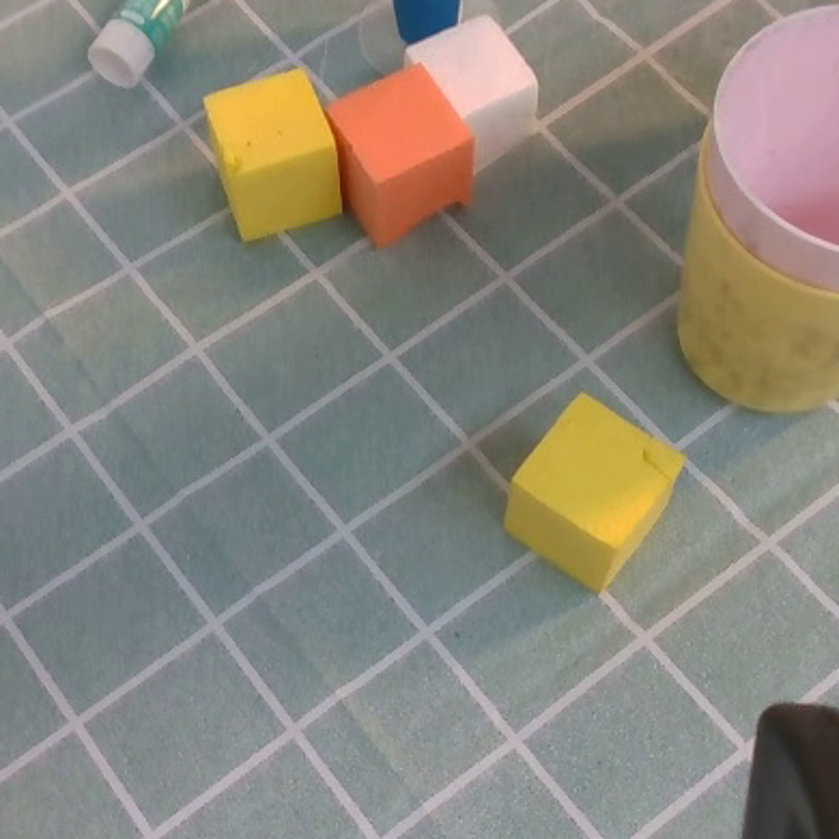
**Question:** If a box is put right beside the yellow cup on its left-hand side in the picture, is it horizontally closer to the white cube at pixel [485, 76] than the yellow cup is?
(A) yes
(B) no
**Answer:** (A)

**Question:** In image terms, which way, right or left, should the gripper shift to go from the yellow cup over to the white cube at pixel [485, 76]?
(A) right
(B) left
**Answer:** (B)

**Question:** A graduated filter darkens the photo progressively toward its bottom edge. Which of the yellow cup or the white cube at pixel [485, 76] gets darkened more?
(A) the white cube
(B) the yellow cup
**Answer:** (B)

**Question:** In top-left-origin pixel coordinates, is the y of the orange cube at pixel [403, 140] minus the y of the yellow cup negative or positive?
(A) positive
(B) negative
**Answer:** (B)

